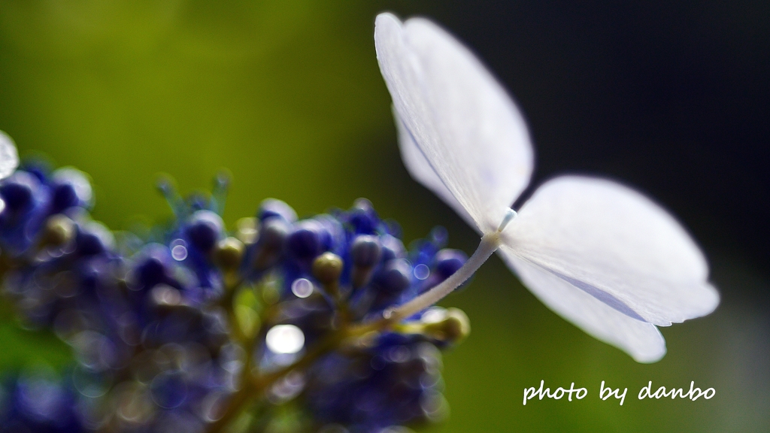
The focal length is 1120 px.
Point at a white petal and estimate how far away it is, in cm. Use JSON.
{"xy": [456, 116], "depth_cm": 8.8}
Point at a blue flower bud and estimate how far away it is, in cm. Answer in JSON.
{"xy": [364, 258], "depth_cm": 9.7}
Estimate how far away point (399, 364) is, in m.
0.110
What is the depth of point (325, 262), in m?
0.096
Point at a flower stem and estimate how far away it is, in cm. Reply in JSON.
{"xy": [447, 283], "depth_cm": 9.2}
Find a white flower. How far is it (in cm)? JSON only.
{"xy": [562, 216], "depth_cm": 8.8}
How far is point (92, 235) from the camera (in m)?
0.101
